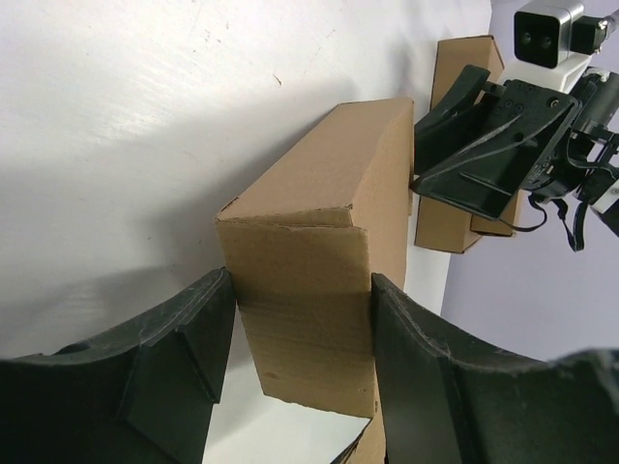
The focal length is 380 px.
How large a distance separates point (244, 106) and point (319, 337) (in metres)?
0.123

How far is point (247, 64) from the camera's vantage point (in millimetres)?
191

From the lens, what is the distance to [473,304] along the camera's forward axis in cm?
74.0

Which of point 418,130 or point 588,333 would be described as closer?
point 418,130

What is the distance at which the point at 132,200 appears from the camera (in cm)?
15.0

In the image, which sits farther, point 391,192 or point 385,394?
point 391,192

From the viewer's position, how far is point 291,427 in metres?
0.289

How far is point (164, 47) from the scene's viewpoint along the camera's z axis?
0.496ft

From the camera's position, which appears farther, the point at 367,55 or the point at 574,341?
the point at 574,341

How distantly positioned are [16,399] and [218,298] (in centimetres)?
7.6

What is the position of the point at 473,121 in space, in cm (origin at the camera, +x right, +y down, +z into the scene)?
(13.8, -9.9, 32.5)

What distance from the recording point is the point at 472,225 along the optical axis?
492 millimetres

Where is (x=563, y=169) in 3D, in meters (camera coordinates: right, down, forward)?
(0.221, -0.059, 0.332)

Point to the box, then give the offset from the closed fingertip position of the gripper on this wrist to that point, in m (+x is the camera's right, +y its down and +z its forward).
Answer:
(319,193), offset (0.007, -0.031, -0.015)

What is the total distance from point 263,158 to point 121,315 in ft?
0.359

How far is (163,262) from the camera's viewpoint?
0.547 feet

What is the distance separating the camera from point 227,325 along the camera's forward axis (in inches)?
5.28

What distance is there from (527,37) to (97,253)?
1.083 feet
